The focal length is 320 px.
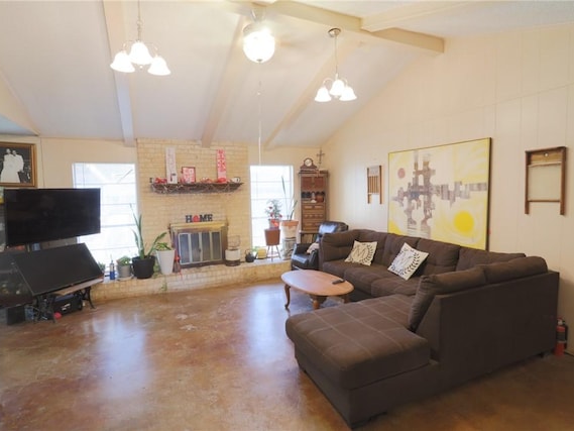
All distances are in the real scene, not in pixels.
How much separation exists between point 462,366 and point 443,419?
1.30 feet

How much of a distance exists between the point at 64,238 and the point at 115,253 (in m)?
1.16

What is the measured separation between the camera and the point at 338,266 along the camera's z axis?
4309 millimetres

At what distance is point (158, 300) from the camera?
14.7 feet

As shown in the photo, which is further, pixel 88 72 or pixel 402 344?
pixel 88 72

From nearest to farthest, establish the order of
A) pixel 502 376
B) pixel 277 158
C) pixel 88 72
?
1. pixel 502 376
2. pixel 88 72
3. pixel 277 158

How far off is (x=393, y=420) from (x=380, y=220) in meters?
3.21

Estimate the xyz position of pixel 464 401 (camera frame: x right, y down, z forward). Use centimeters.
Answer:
(125, 130, 222)

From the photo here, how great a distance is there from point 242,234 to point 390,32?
397cm

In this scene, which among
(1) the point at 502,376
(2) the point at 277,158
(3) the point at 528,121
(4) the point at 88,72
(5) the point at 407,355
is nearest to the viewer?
(5) the point at 407,355

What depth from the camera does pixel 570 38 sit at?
2654 mm

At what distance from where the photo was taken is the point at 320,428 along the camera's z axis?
2.00 meters

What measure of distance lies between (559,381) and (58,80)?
18.3 feet

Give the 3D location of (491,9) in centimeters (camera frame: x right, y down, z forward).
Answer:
(163, -164, 251)

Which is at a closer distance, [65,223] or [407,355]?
[407,355]

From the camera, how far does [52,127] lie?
451 cm

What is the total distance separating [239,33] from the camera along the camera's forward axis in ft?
10.5

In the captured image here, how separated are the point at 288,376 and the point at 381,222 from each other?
2.99m

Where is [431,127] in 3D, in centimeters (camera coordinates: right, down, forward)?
(183, -111, 400)

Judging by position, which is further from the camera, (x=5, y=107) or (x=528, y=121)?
(x=5, y=107)

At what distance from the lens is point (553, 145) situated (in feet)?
9.21

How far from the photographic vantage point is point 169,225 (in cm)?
539

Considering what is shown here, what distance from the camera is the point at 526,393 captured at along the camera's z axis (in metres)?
2.29
